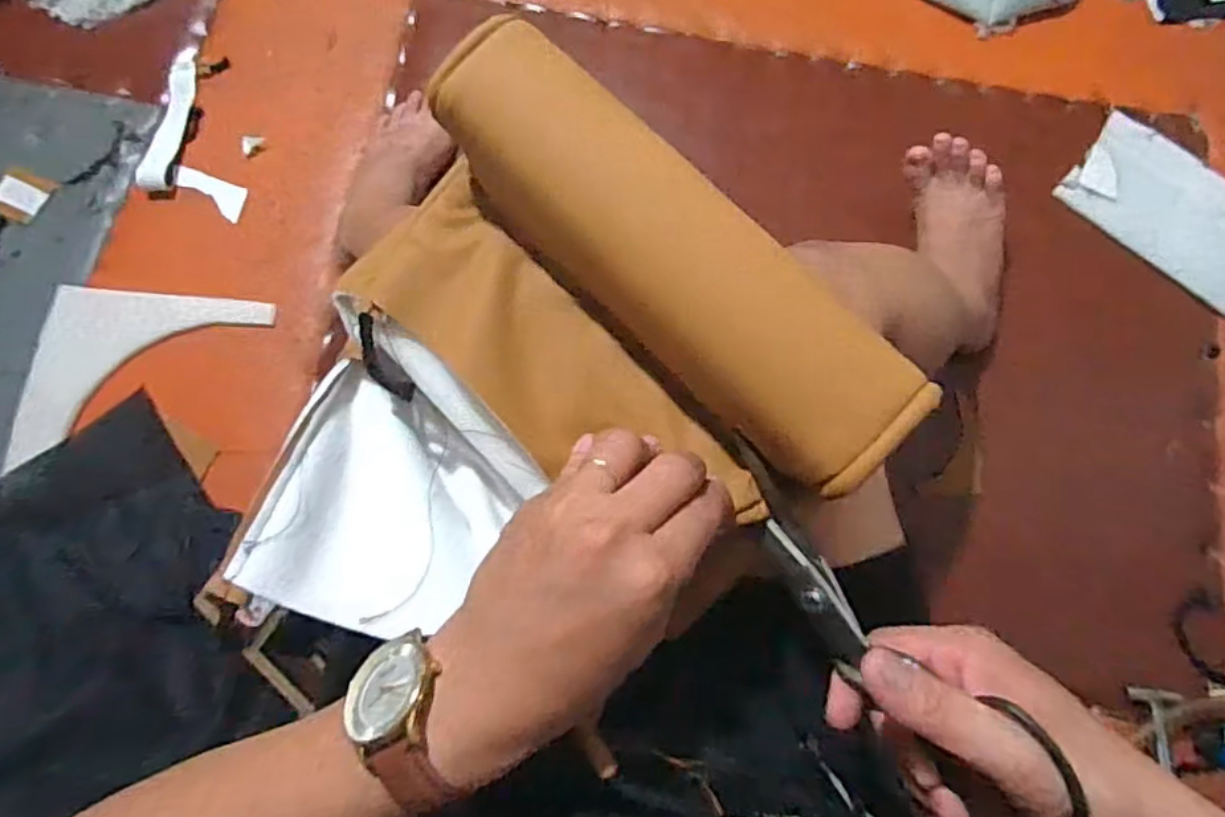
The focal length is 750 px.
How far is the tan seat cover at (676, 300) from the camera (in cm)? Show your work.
Endpoints: (429, 81), (869, 479)
Actual size ≈ 29.0 cm
Size in pixels = √((869 − 429)² + (479 − 81)²) = 593 px
Depth = focal length × actual size ÷ size in pixels = 750 × 29.0 ÷ 593 = 36.7 cm
